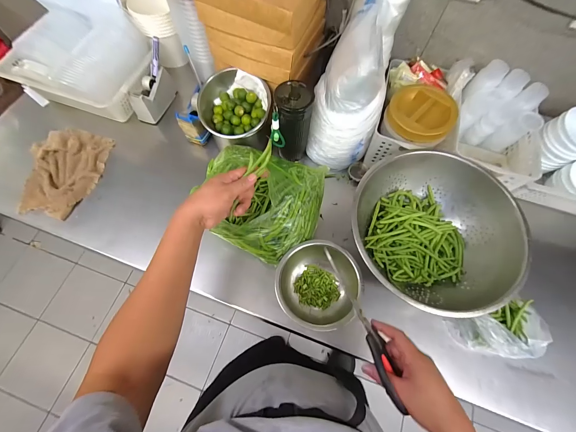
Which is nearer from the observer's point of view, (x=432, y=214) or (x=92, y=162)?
(x=432, y=214)

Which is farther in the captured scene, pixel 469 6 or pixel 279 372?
pixel 469 6

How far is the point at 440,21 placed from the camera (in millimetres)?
608

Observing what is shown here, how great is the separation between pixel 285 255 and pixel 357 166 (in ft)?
1.10

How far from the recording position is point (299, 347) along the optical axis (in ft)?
4.43

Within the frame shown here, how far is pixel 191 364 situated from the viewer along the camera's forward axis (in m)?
1.30

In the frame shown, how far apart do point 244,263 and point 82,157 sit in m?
0.51

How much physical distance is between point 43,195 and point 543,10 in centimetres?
117.9

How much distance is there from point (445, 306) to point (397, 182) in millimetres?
284

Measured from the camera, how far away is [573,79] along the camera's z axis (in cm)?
61.3

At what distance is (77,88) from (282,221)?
61.5 centimetres

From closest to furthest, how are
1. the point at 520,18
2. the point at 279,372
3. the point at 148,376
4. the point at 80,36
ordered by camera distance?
the point at 148,376 < the point at 279,372 < the point at 520,18 < the point at 80,36

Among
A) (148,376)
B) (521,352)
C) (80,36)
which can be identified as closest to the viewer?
(148,376)

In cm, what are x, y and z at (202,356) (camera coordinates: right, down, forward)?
(-42.6, 69.9, 132.7)

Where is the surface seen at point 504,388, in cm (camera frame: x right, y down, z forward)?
(43.0, 34.4, 53.0)

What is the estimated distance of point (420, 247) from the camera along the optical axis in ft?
1.90

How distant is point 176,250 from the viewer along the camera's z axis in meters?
0.40

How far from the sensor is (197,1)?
530mm

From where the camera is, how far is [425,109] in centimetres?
58.3

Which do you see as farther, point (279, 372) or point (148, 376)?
point (279, 372)

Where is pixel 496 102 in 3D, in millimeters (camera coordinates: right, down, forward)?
(489, -266, 625)

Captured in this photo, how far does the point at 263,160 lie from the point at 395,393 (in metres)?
0.40

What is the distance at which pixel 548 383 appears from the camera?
53.1 cm
